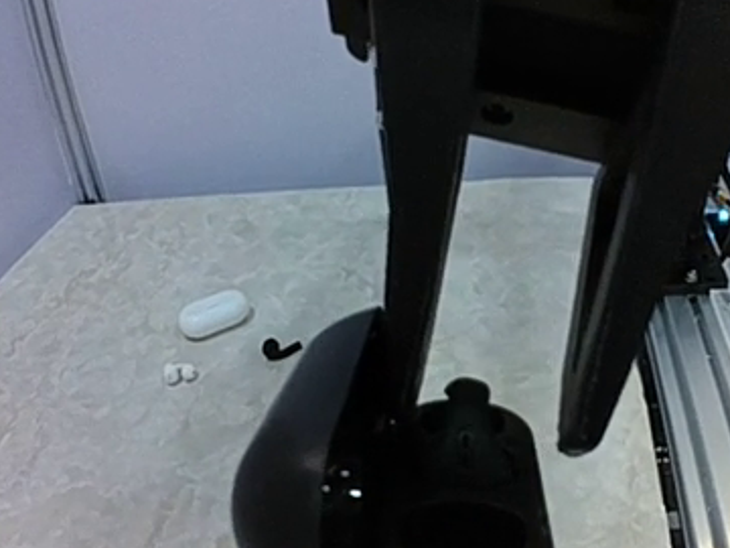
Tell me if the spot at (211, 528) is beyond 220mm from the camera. Yes.
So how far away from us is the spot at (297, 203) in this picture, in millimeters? Maybe 814mm.
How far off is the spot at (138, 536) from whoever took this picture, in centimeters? The spot at (138, 536) sits about 42.6cm away.
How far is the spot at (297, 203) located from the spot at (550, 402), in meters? roughly 0.437m
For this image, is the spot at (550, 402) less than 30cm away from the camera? No.
